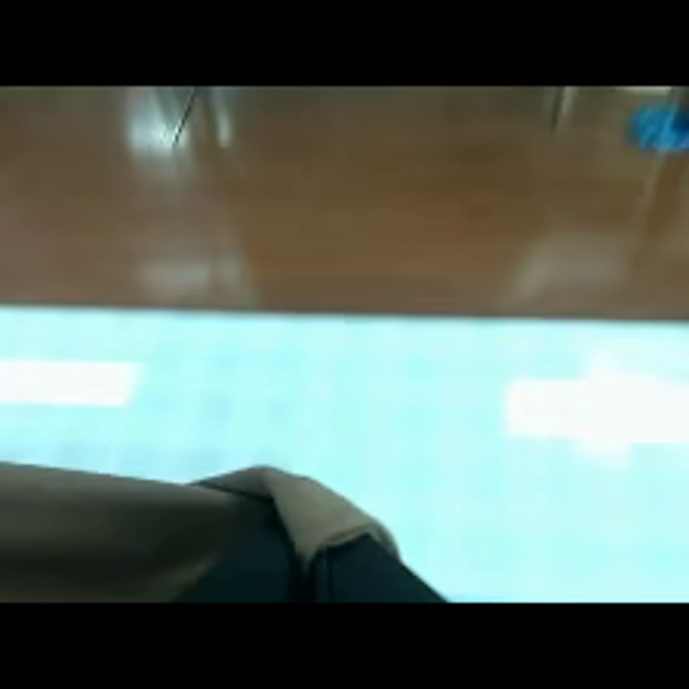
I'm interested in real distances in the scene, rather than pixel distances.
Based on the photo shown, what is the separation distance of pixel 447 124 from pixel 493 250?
27.2 centimetres

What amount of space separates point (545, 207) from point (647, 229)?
0.12 meters

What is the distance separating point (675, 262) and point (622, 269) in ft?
0.19

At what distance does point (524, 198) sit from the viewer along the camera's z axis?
3.021ft

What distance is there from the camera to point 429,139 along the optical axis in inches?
40.02

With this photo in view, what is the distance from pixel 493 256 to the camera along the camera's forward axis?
863 millimetres

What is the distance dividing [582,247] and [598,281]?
0.06 metres

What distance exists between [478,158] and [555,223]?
0.16 meters

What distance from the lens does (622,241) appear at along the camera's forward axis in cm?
85.6

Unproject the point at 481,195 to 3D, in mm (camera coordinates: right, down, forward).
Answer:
(241, -248, 933)

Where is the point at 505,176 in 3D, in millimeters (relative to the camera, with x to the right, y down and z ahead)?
(279, -278, 951)

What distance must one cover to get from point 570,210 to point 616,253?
0.297 ft

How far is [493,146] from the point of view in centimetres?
99.3

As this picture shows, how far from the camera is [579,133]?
98.7 centimetres

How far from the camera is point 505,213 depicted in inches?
35.71

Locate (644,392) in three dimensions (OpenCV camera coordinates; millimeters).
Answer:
(352, 10, 721)

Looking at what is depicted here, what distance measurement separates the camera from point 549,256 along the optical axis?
85.3cm

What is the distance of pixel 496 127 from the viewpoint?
1.02 m
